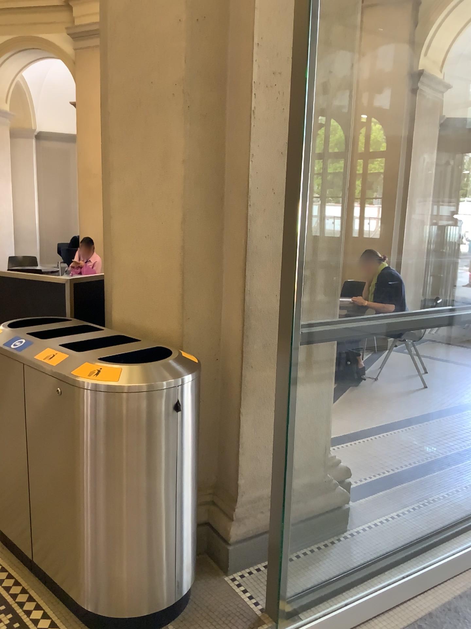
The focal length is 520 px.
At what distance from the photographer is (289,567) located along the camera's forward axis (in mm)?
2279

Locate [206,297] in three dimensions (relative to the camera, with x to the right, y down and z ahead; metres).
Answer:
(-0.14, -0.07, 2.33)

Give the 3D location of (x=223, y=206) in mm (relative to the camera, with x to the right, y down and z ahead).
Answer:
(-58, -462, 2281)

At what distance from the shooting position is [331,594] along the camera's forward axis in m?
2.18

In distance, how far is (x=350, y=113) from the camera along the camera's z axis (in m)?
2.35

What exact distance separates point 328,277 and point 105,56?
4.76ft

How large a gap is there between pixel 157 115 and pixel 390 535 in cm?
228

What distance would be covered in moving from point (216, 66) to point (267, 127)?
1.14 feet

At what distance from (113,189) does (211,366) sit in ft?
3.17

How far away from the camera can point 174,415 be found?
6.20 ft

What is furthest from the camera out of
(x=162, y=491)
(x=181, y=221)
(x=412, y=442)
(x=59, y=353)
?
(x=412, y=442)

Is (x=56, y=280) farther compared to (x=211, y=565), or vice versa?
(x=56, y=280)

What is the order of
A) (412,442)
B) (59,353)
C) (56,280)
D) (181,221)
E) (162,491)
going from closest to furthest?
1. (162,491)
2. (59,353)
3. (181,221)
4. (56,280)
5. (412,442)

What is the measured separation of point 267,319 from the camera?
2.29m

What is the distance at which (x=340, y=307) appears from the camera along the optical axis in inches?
98.7

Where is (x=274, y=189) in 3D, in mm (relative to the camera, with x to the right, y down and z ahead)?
(158, -510, 2166)

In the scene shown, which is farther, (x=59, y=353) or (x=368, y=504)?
(x=368, y=504)

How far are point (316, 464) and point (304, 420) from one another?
0.95ft

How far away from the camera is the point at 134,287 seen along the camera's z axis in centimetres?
251

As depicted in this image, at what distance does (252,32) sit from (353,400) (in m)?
3.27

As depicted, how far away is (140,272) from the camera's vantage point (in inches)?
97.2

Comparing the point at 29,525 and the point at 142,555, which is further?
the point at 29,525

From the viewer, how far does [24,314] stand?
2971 mm
